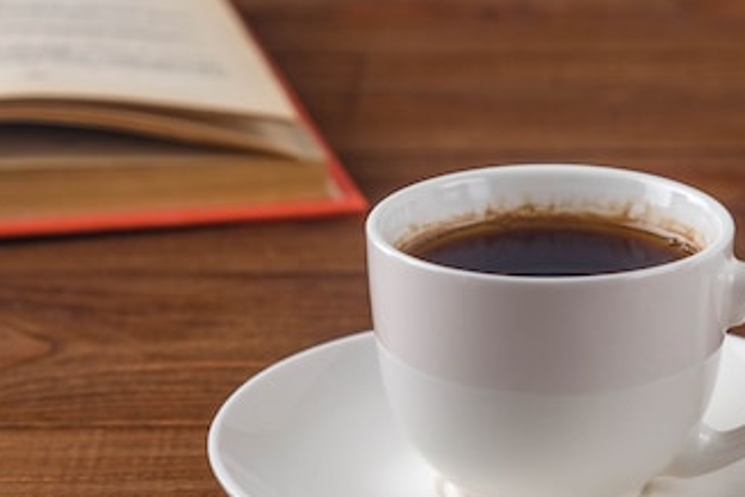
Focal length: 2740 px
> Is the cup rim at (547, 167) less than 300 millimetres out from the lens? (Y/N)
N
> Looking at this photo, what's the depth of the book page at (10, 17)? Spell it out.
eight hundred sixty-three millimetres
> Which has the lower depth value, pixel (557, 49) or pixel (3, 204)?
pixel (3, 204)
